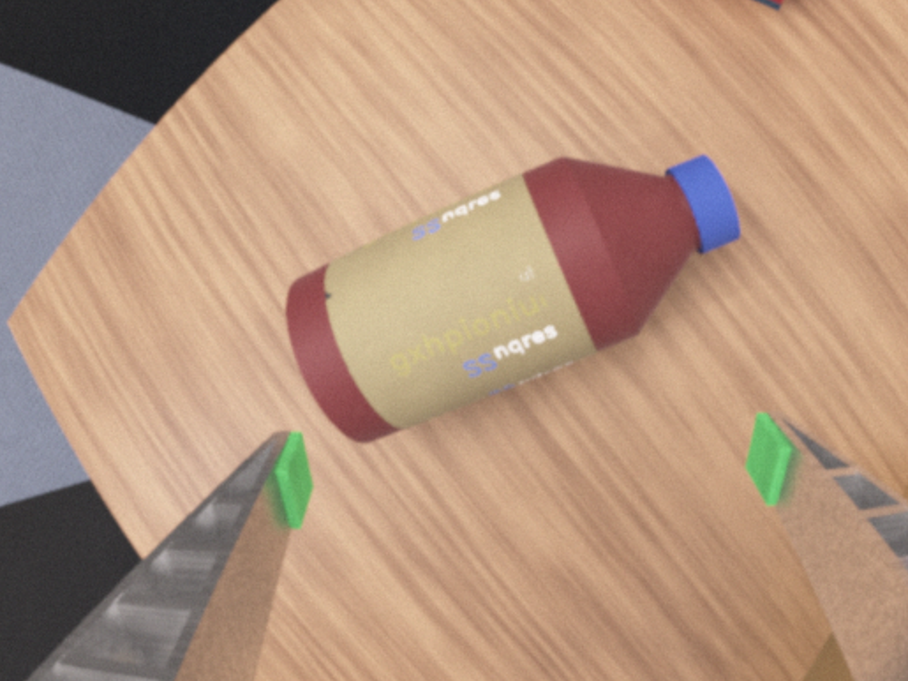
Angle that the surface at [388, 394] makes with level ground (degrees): 38
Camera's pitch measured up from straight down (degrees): 13
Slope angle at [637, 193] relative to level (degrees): 40
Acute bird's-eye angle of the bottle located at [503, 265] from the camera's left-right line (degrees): 23
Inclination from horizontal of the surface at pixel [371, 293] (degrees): 19
